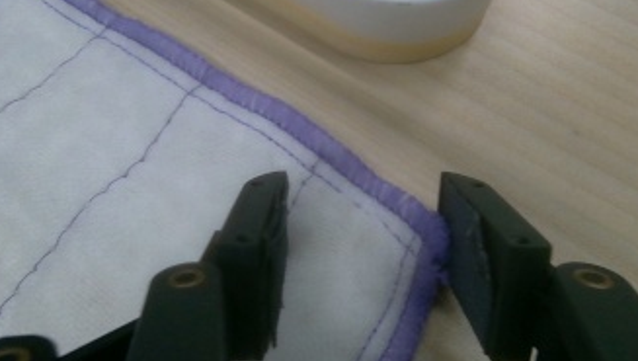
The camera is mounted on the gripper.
Please tell me the depth of the cloth at [57, 139] as seen from the camera. Answer in centimeters. Number only.
12.8
Is the spot at [363, 237] or is the spot at [498, 34] the farther one from the camera?
spot at [498, 34]
Taking depth into account, what's the distance between the spot at [580, 63] and the cloth at [57, 139]? Answer in centimeters. Number only.
16.3
Need depth of the spot at [580, 63] from the camera. Answer in centimeters. Number only.
13.2
